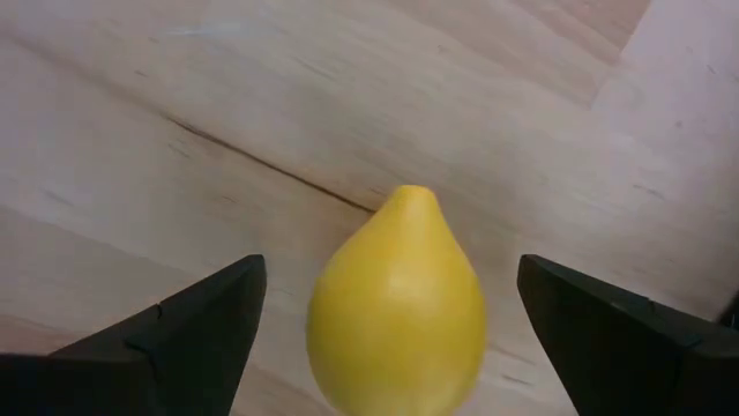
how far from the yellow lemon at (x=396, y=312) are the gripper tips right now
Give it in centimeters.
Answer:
Estimated at 2.8 centimeters.
